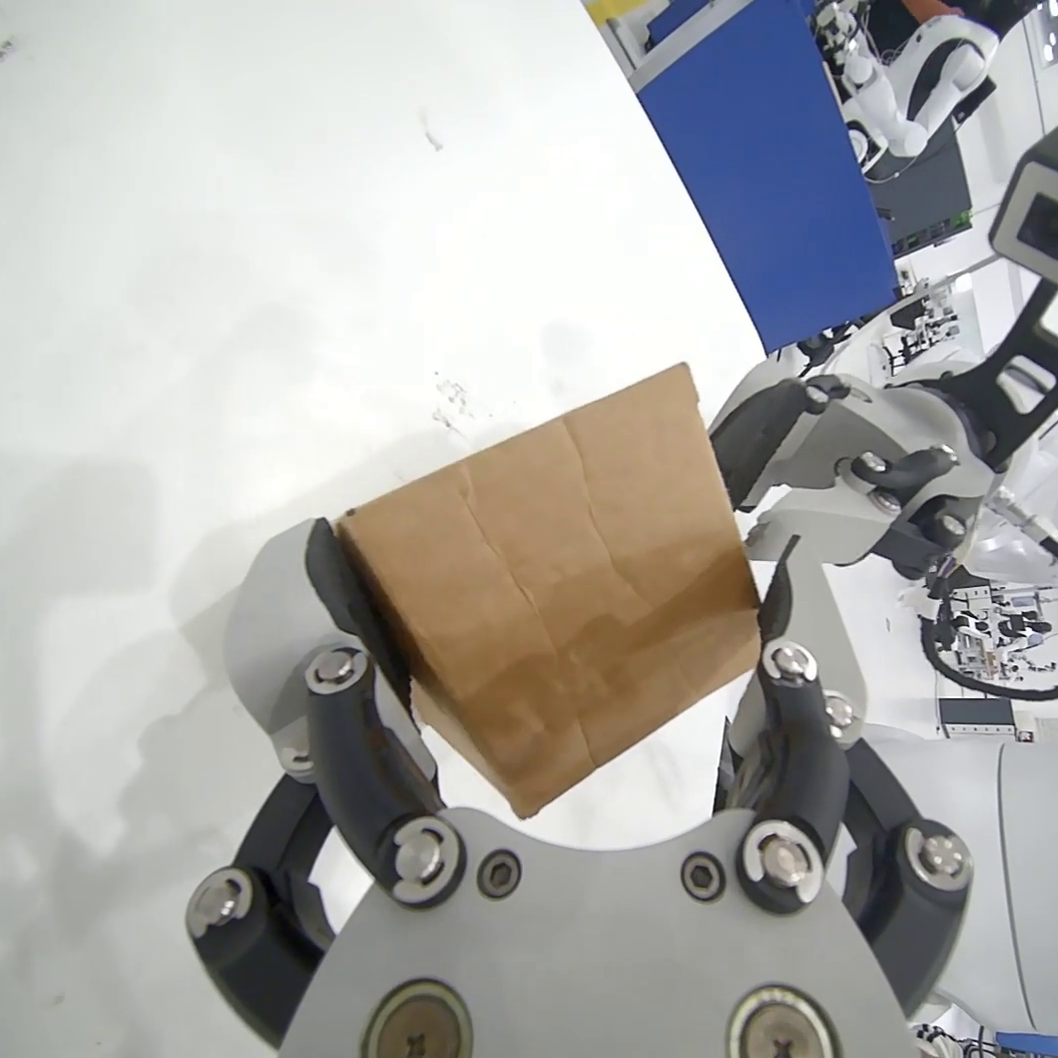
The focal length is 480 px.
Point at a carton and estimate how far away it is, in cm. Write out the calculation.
Location: (550, 567)
Edges: (414, 674), (736, 528)
Span in the image = √((736 − 414)² + (674 − 528)²) = 354 px
True span ≈ 8.3 cm
Depth = focal length × true span ÷ span in the image = 480 × 8.3 ÷ 354 = 11.3 cm
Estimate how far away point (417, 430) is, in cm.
19.2
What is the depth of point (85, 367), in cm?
11.6
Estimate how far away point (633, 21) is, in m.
2.208
